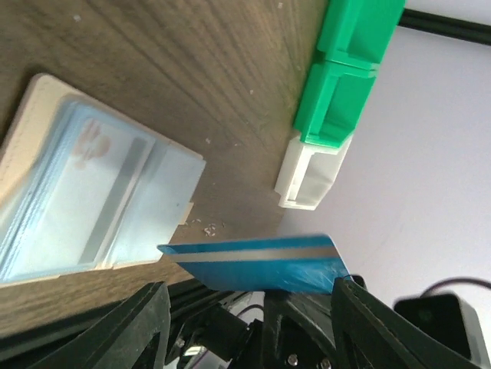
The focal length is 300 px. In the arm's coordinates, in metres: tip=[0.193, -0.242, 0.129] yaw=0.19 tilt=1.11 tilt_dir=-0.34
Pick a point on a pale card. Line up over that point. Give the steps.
Pale card: pixel (108, 188)
Going straight down, the gripper lands at: (23, 166)
Gap right in the image ≈ 0.026 m
Gap up in the image ≈ -0.043 m
Image right, in the arm's axes = (cos(yaw), sin(yaw)) = (cos(0.19), sin(0.19)) = (0.982, 0.189)
Image up, in the arm's axes = (-sin(yaw), cos(yaw)) = (-0.189, 0.982)
Move = gap right · image right + gap up · image up = 0.026 · (0.982, 0.189) + (-0.043) · (-0.189, 0.982) = (0.034, -0.037) m
Target = tip + move = (0.193, -0.242) + (0.034, -0.037) = (0.227, -0.279) m
Length of the move = √(0.034² + (-0.037)²) = 0.050 m
Already lined up (within 0.02 m)? 0.050 ≥ 0.02, so no
